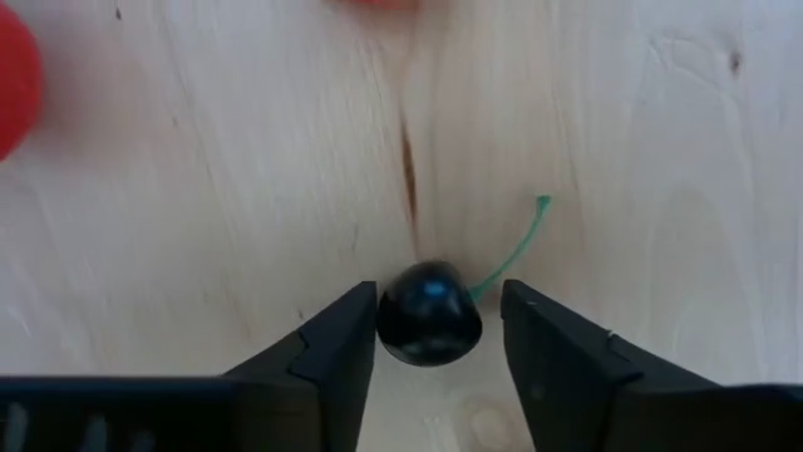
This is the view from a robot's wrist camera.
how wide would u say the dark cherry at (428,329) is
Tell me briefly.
I'd estimate 2.5 cm.
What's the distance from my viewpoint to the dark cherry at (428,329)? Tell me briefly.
Around 9.6 cm.
